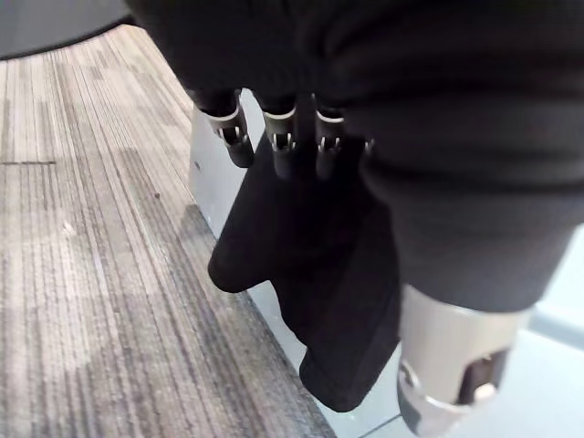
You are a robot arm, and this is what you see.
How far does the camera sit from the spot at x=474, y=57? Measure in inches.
approximately 1.7 in

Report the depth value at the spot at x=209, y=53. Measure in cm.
approximately 6.8 cm

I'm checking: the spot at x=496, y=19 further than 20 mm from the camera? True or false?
true

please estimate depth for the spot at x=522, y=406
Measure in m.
approximately 0.132 m

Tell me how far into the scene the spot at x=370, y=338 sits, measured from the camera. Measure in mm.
approximately 165 mm

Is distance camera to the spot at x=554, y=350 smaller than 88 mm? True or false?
false

